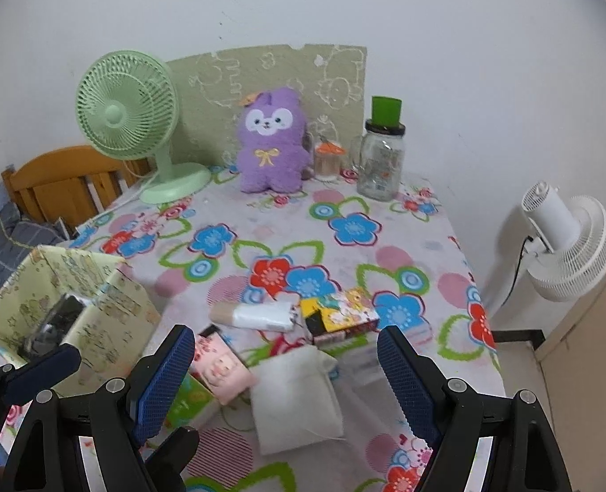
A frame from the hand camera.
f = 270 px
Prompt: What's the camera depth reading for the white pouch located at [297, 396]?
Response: 202 mm.

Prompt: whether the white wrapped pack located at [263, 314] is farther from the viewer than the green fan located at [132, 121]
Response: No.

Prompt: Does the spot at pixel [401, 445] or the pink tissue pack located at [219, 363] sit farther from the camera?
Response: The pink tissue pack located at [219, 363].

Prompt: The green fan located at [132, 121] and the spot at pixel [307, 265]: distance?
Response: 371 mm.

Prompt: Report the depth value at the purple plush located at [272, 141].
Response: 473 mm.

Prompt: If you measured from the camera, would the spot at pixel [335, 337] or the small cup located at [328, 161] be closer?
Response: The spot at pixel [335, 337].

